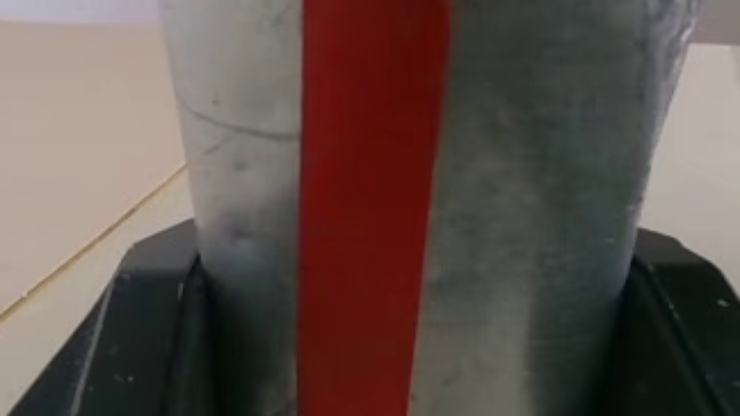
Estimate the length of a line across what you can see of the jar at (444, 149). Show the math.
Actual size ≈ 3.7 cm
Edge pixels: (191, 180), (660, 123)
Apparent size = √((660 - 191)² + (180 - 123)²) = 472 px
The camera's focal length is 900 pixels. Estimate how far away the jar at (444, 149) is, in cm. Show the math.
Distance = focal length · actual size / apparent size = 900 · 3.7 / 472 = 7.1 cm
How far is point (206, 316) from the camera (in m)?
0.081
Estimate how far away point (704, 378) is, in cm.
6.6
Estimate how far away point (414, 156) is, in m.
0.062
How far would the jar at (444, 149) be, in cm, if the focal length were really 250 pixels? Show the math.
Distance = focal length · actual size / apparent size = 250 · 3.7 / 472 = 2.0 cm
